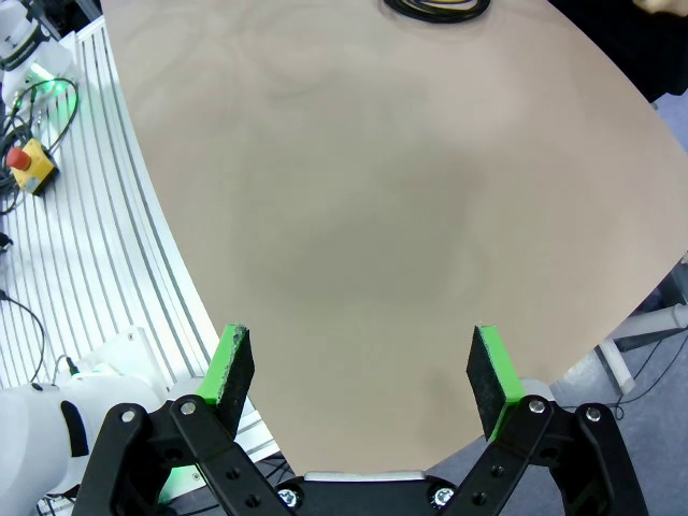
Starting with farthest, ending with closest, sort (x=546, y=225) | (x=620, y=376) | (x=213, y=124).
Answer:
(x=620, y=376), (x=213, y=124), (x=546, y=225)

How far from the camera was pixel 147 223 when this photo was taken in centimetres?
53.8

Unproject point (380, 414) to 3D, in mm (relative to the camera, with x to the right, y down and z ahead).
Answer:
(30, 127, 321)

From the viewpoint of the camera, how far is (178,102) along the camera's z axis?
0.413m

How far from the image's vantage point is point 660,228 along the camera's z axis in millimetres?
336

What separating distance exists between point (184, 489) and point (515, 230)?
51.4 centimetres

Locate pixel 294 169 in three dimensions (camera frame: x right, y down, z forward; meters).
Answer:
(-0.052, -0.099, 0.378)

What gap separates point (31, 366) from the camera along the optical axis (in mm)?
501

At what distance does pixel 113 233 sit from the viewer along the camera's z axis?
1.772ft

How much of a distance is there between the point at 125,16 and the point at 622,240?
2.571 feet

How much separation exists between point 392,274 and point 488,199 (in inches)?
4.78

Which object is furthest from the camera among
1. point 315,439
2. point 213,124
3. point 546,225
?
point 213,124

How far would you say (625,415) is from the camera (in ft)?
3.429

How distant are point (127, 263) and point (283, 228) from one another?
0.318 m

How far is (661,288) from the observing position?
2.675 feet

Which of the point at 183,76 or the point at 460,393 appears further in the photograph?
the point at 183,76

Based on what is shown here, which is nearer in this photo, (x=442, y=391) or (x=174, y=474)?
(x=442, y=391)

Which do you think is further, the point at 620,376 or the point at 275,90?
the point at 620,376

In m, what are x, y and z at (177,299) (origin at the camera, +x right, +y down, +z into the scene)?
(-0.234, 0.044, 0.506)

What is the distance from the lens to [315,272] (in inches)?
13.90

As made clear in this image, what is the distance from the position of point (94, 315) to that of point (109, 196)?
199 millimetres

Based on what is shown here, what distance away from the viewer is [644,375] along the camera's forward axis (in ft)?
3.499

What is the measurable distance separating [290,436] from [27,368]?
543 mm
